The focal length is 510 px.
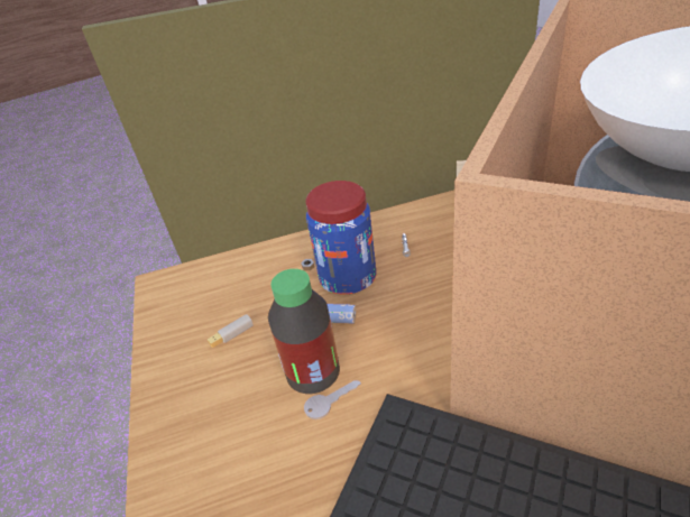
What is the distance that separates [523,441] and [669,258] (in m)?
0.186

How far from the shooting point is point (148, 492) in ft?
1.277

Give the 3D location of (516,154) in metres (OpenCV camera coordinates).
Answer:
(0.131, -0.080, 0.382)

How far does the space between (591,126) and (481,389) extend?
1.224 feet

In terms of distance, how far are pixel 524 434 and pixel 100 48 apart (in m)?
0.773

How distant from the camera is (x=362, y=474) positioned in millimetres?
360

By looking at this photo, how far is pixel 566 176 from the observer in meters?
0.625

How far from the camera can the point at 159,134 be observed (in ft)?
2.835

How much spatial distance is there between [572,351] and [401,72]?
0.733 meters

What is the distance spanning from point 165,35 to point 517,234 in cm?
70.7

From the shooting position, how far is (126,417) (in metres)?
1.233

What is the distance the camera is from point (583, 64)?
0.539 metres

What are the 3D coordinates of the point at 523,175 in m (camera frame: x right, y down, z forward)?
(0.159, -0.074, 0.446)

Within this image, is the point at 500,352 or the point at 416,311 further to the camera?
the point at 416,311

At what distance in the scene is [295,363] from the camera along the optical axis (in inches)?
16.35

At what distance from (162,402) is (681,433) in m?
0.399

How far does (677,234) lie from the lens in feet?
0.760

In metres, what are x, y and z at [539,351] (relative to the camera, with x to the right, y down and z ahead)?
(0.124, 0.059, 0.318)

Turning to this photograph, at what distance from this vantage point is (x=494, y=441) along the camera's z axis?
36.7cm
